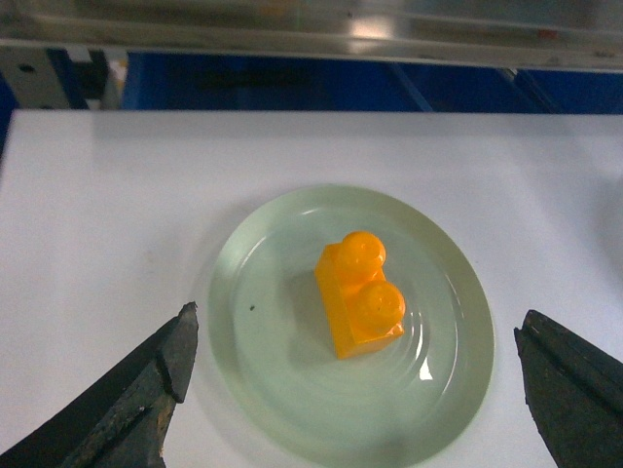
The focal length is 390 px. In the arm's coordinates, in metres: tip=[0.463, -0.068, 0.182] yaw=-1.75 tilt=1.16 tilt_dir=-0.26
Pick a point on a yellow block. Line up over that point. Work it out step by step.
Yellow block: at (359, 292)
Spot straight below the gripper: (295, 431)
Error right in the picture ≈ 0.028 m
Error up in the picture ≈ 0.062 m
Picture right, in the arm's axes = (cos(yaw), sin(yaw)) = (cos(-1.75), sin(-1.75)) = (-0.178, -0.984)
Picture up, in the arm's axes = (-sin(yaw), cos(yaw)) = (0.984, -0.178)
Move = error right × picture right + error up × picture up = 0.028 × (-0.178, -0.984) + 0.062 × (0.984, -0.178) = (0.056, -0.039) m
Target = tip + move = (0.463, -0.068) + (0.056, -0.039) = (0.519, -0.107) m
Distance to move = √(0.056² + (-0.039)²) = 0.068 m
Lined up to begin with (within 0.02 m)? 0.068 ≥ 0.02, so no
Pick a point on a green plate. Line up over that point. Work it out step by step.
Green plate: at (281, 360)
Spot straight below the gripper: (295, 431)
Error right in the picture ≈ -0.010 m
Error up in the picture ≈ 0.038 m
Picture right, in the arm's axes = (cos(yaw), sin(yaw)) = (cos(-1.75), sin(-1.75)) = (-0.178, -0.984)
Picture up, in the arm's axes = (-sin(yaw), cos(yaw)) = (0.984, -0.178)
Move = error right × picture right + error up × picture up = -0.010 × (-0.178, -0.984) + 0.038 × (0.984, -0.178) = (0.039, 0.003) m
Target = tip + move = (0.463, -0.068) + (0.039, 0.003) = (0.502, -0.065) m
Distance to move = √(0.039² + 0.003²) = 0.039 m
Lined up to begin with (within 0.02 m)? 0.039 ≥ 0.02, so no
